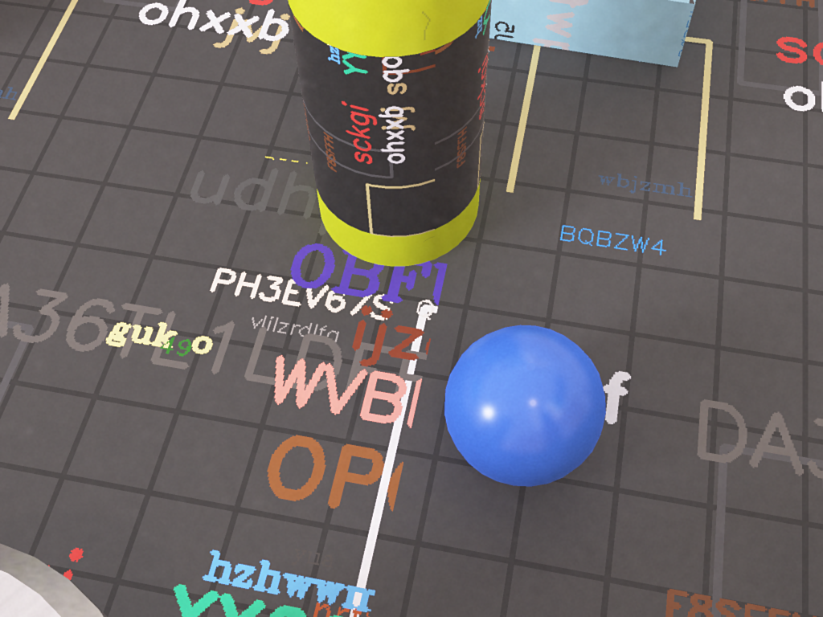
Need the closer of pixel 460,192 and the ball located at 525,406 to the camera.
The ball located at 525,406.
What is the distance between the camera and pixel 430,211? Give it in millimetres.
It's about 283mm away.
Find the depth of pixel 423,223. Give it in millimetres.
It's 286mm away.
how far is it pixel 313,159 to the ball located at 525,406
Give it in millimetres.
They're about 97mm apart.
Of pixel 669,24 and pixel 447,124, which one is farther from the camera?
I'd go with pixel 669,24.
